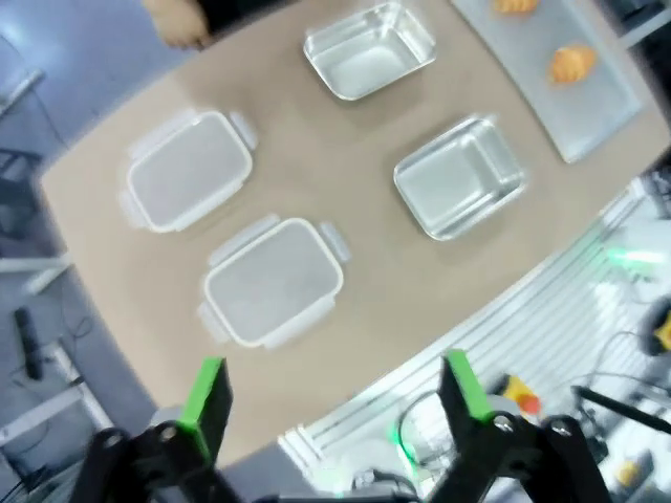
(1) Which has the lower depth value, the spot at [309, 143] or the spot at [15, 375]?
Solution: It looks like the spot at [309, 143] is nearer.
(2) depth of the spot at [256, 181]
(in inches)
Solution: It's 21.5 inches away.
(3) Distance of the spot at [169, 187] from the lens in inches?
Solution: The depth is 21.0 inches.
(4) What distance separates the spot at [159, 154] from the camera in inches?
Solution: Roughly 20.9 inches.
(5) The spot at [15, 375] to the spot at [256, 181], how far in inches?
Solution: Straight line: 74.2 inches.
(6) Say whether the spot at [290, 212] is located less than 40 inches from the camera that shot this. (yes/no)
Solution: yes
